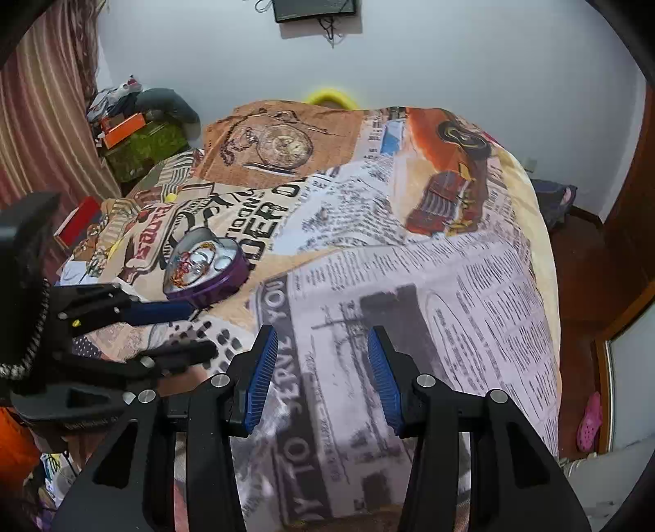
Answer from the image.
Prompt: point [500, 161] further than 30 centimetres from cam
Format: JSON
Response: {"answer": true}

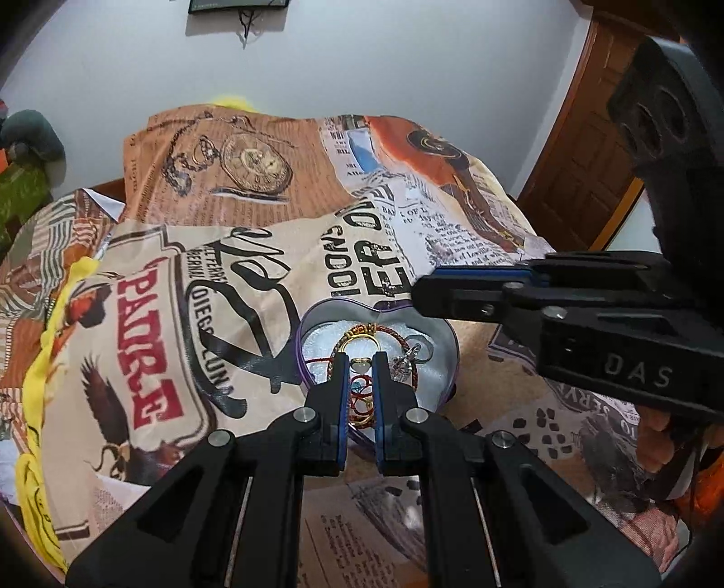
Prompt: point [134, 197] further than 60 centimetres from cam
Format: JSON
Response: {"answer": false}

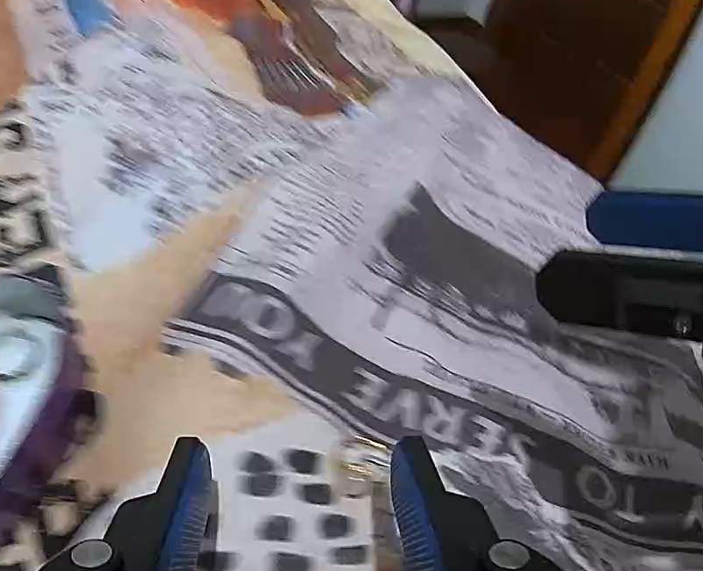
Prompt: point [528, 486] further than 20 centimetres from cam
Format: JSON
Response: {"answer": false}

